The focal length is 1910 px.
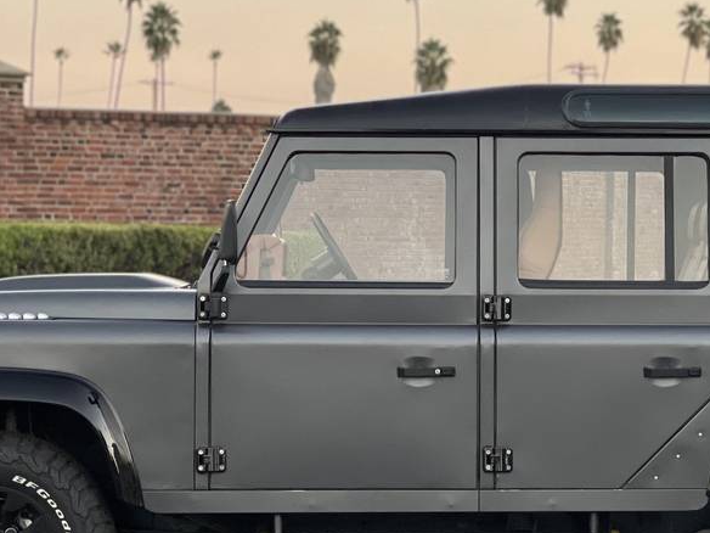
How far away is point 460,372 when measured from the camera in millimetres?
7148

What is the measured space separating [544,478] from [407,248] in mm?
1013

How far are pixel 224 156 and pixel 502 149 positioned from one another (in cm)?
2576

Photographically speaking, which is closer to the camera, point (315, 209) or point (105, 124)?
point (315, 209)

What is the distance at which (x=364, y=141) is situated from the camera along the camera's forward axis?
7.28m

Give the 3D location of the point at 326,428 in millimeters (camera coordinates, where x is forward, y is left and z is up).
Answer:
(7169, 107, -609)

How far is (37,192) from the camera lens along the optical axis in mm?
31990

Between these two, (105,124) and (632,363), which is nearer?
(632,363)

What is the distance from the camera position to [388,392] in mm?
7167

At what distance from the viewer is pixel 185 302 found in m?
7.34

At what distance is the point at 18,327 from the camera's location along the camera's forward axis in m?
7.34

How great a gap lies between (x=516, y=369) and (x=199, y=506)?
4.26ft

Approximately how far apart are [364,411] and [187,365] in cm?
69

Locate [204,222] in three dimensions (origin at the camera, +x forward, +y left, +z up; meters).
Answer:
(32.70, 2.54, 0.75)

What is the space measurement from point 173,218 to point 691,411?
2584 centimetres

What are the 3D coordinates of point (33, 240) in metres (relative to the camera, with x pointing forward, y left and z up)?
(24.21, 4.01, 0.32)

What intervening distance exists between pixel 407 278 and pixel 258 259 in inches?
22.6

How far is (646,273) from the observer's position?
7.20 metres

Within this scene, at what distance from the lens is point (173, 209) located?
32488 mm

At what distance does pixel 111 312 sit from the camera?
737 cm

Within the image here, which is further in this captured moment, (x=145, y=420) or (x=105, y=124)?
(x=105, y=124)
